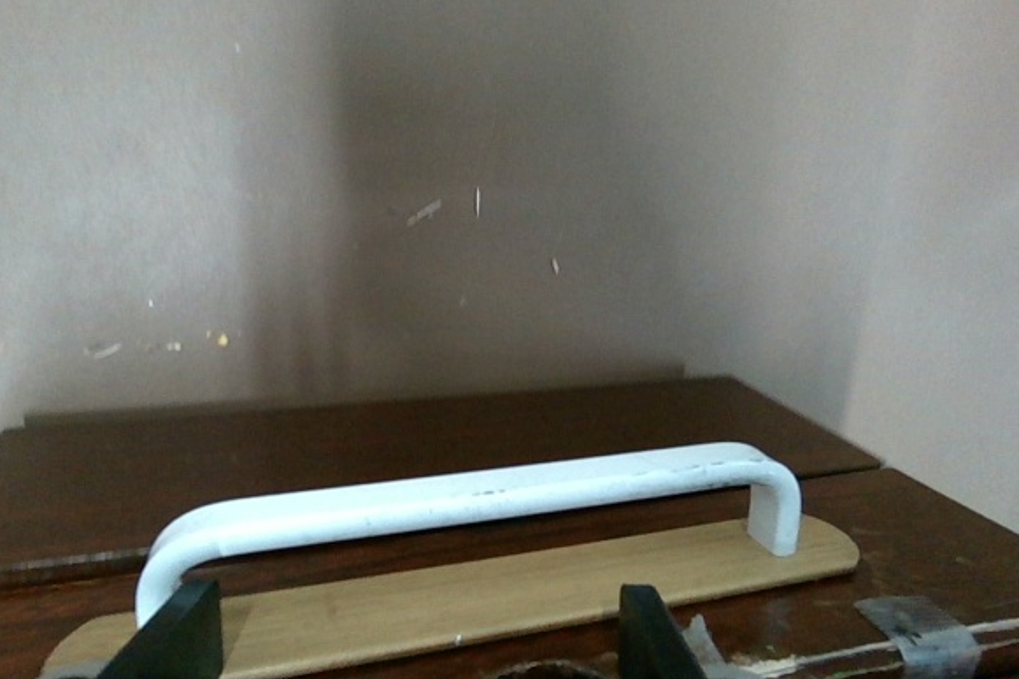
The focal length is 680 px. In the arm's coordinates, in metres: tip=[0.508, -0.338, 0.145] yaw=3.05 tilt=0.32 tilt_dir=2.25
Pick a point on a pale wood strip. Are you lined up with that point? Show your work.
Pale wood strip: pixel (491, 599)
Where the gripper would land: (420, 601)
Gap right in the picture ≈ 0.018 m
Gap up in the picture ≈ -0.002 m
Picture right, in the arm's axes = (cos(yaw), sin(yaw)) = (cos(3.05), sin(3.05)) = (-0.996, 0.091)
Picture up, in the arm's axes = (-sin(yaw), cos(yaw)) = (-0.091, -0.996)
Move = gap right × picture right + gap up × picture up = 0.018 × (-0.996, 0.091) + (-0.002) × (-0.091, -0.996) = (-0.018, 0.004) m
Goal = tip + move = (0.508, -0.338) + (-0.018, 0.004) = (0.490, -0.334) m
Distance to move = √((-0.018)² + 0.004²) = 0.018 m
Lined up (within 0.02 m)? 0.018 < 0.02, so yes
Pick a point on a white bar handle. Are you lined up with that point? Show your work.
White bar handle: pixel (477, 504)
Where the gripper would land: (420, 601)
Gap right in the picture ≈ 0.015 m
Gap up in the picture ≈ 0.024 m
Picture right, in the arm's axes = (cos(yaw), sin(yaw)) = (cos(3.05), sin(3.05)) = (-0.996, 0.091)
Picture up, in the arm's axes = (-sin(yaw), cos(yaw)) = (-0.091, -0.996)
Move = gap right × picture right + gap up × picture up = 0.015 × (-0.996, 0.091) + 0.024 × (-0.091, -0.996) = (-0.017, -0.023) m
Goal = tip + move = (0.508, -0.338) + (-0.017, -0.023) = (0.491, -0.361) m
Distance to move = √((-0.017)² + (-0.023)²) = 0.029 m
Lined up (within 0.02 m)? 0.029 ≥ 0.02, so no
